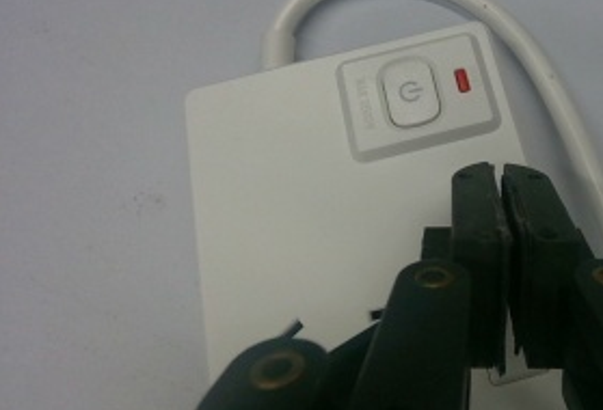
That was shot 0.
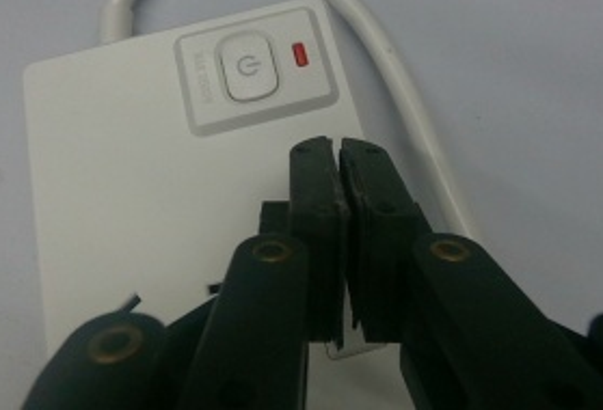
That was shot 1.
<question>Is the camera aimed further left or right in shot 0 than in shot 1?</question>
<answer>Left</answer>
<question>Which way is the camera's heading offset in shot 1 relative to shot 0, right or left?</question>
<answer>Right</answer>
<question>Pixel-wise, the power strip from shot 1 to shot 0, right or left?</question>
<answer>Right</answer>
